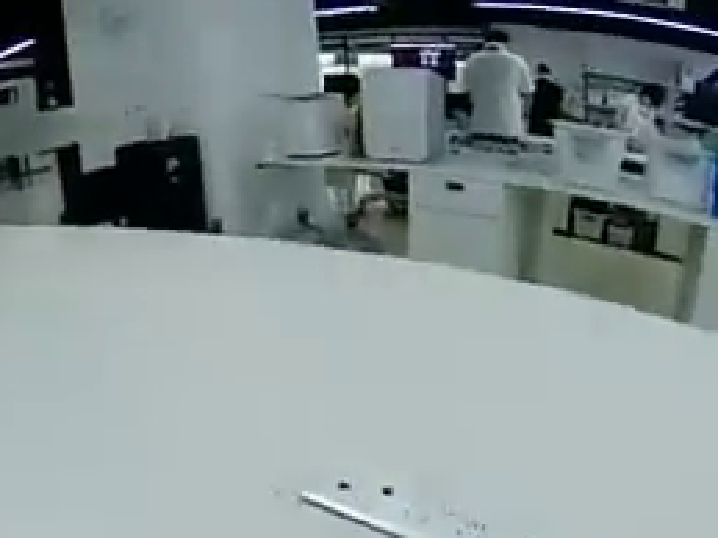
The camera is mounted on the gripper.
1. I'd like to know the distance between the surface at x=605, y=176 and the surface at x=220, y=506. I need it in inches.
80 in
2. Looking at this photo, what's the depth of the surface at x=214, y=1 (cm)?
258 cm
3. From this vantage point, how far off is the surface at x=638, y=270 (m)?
3.89 m
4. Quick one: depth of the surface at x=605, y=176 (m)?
2.06 m
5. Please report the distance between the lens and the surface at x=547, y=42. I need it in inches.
235 in
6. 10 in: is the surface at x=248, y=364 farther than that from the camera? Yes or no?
yes
